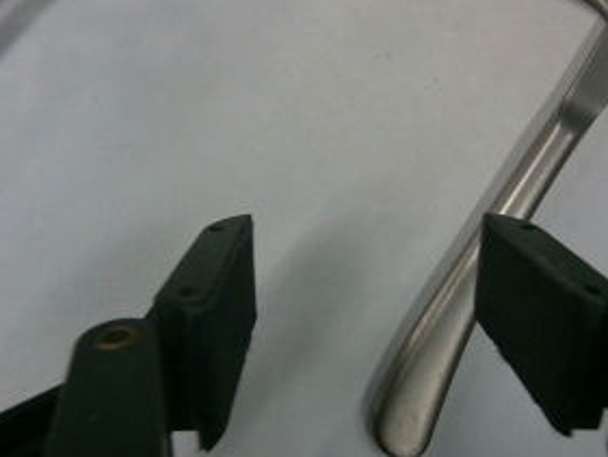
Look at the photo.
How far is the spot at <314, 157> from where the picture was taken? Tell me briefly.
Answer:
Somewhere near 14.0 cm.
Please tell me the depth of the handle at <520, 185> as seen from the camera. Answer in a sentence.
Answer:
It's roughly 14.0 cm from the lens.
How far is the spot at <83, 1> from me, looking through this camera? Tell me briefly.
Answer:
14.4 cm from the camera.
please estimate depth for the spot at <334, 1>
Answer in a sentence.
Answer:
The spot at <334, 1> sits about 14.5 cm away.
What's the difference between how far the spot at <7, 215> is and how far the spot at <509, 234> is from the camera? Tell me briefly.
Answer:
4.9 cm behind.
The spot at <457, 187> or the spot at <496, 304>: which one is nearer the camera? Tell me briefly.
Answer:
Closer: the spot at <496, 304>
Tell me the distance between the handle at <520, 185> and the spot at <509, 234>. Answer in a sentence.
Answer:
The distance is about 6.0 cm.
Distance from the spot at <457, 187> to the spot at <496, 304>? Tell me briefly.
Answer:
Around 5.6 cm, point to point.
